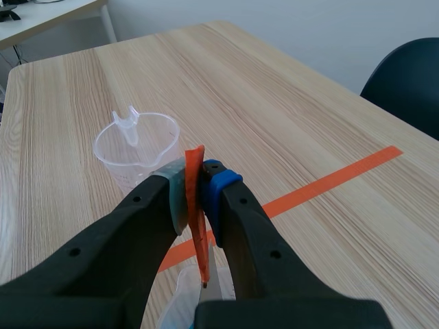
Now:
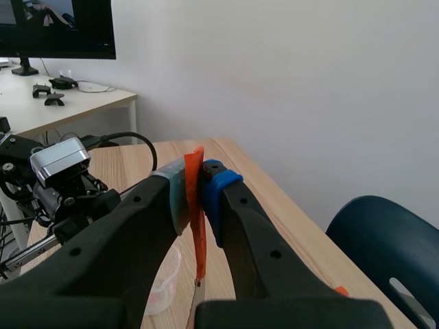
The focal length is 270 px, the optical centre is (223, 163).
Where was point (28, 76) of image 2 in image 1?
out of view
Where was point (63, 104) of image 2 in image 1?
[19, 18]
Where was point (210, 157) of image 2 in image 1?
[204, 42]
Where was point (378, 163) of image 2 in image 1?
[416, 18]
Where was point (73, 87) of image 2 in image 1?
[28, 1]
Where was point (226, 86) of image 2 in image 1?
out of view
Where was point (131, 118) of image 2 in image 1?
[107, 29]
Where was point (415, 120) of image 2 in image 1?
out of view
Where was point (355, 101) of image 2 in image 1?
out of view
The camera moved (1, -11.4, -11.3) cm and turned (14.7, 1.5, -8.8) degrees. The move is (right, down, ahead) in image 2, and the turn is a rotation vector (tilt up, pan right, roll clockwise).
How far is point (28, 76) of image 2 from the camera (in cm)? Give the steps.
Same point in image 1: out of view, so can't triangulate
Depth by eye ≈ 148.5 cm
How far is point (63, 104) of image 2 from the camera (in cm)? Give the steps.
Same point in image 1: (19, 18)
Lens distortion: too large to triangulate
Depth by eye ≈ 114.7 cm
